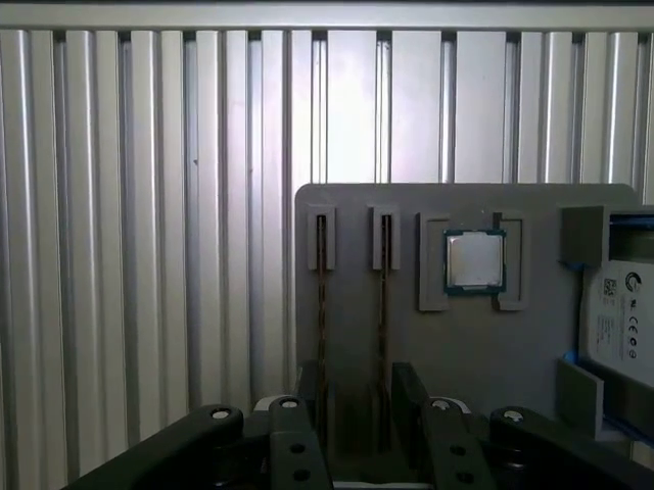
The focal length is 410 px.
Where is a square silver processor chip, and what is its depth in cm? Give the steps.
Position in the image: (475, 252)
Edges: (475, 231), (475, 293)
Size in the image = 293 - 231 = 62 px
Actual size: about 3.6 cm
Distance = focal length * actual size / size in the image = 410 * 3.6 / 62 = 23.8 cm
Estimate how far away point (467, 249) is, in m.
0.231
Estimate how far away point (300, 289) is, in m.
0.246
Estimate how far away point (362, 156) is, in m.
0.247
